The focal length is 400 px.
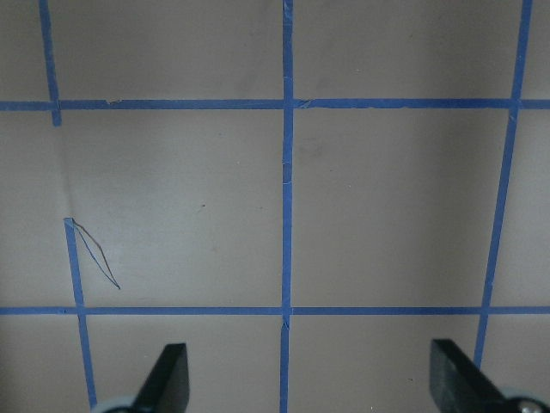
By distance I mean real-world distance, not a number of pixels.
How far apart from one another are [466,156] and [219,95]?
27.4 cm

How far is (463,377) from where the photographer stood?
0.389 feet

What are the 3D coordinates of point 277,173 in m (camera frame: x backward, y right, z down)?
(-0.440, 0.000, -0.037)

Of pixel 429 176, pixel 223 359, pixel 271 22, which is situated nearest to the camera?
pixel 271 22

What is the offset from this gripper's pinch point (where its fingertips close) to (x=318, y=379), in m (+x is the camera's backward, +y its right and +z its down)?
(-0.346, 0.041, 0.161)

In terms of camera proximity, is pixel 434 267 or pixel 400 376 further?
pixel 400 376

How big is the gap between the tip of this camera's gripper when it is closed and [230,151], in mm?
305

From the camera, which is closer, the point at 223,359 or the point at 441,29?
the point at 441,29

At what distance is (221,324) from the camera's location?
1.598 ft

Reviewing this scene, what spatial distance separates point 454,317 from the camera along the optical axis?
485mm

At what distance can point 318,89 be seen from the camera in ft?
1.37

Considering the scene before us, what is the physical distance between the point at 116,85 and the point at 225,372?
36.1 cm

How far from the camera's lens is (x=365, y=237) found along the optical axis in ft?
1.51

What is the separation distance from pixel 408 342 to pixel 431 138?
25.0cm

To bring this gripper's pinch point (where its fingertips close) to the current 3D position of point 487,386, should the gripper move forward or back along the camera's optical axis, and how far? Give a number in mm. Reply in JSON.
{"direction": "back", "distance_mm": 48}

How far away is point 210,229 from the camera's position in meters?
0.46

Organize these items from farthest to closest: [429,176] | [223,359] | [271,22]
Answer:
1. [223,359]
2. [429,176]
3. [271,22]

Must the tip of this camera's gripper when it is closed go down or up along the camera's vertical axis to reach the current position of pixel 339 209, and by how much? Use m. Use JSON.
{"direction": "up", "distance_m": 0.054}

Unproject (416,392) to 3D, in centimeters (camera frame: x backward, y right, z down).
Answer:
(-51.2, 17.9, 23.9)

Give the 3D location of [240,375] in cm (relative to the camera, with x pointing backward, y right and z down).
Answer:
(-50.5, -4.6, 21.3)

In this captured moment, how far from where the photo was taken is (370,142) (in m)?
0.43

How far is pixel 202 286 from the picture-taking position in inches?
18.67

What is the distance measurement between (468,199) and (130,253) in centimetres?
39.0

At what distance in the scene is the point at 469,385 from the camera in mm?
114

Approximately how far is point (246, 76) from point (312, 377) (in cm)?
37.1

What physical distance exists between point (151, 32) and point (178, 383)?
37.2 centimetres

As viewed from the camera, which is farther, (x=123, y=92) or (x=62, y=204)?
(x=62, y=204)
